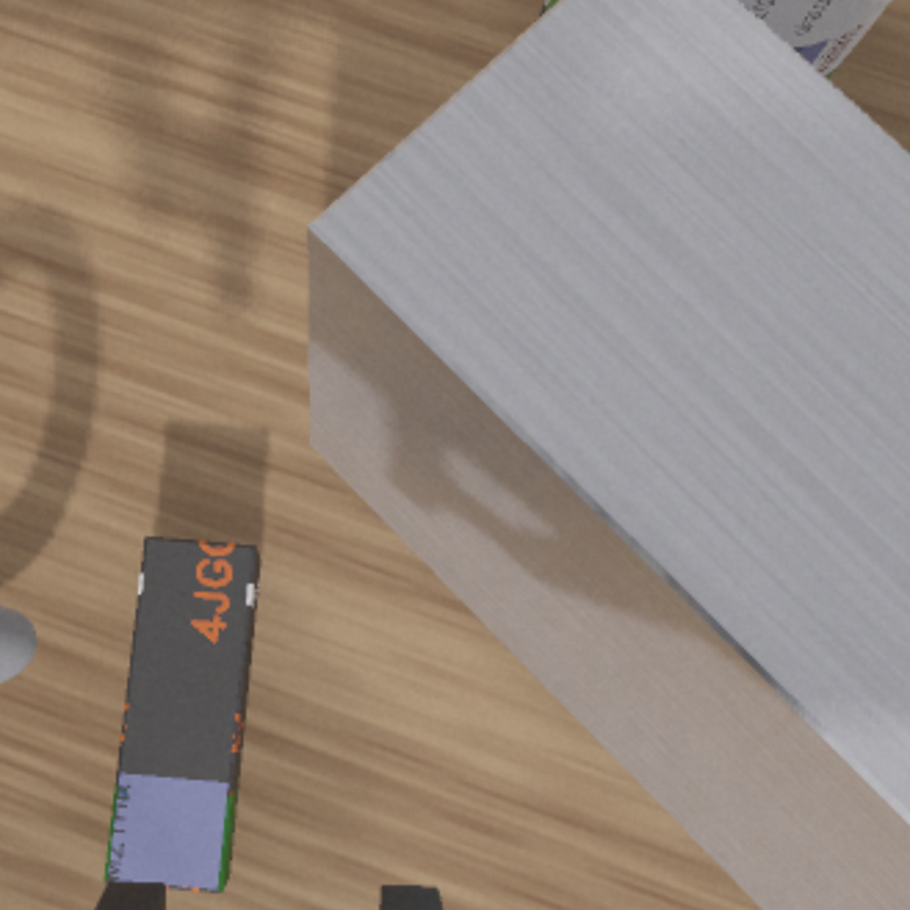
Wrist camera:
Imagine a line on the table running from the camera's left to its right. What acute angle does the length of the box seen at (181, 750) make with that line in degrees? 86
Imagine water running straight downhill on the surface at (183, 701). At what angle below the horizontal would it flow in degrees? 0
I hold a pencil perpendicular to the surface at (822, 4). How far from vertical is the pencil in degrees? 90
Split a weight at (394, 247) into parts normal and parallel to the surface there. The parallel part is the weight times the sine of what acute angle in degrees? 0
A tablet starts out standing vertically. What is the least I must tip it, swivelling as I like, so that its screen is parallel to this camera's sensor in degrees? 77
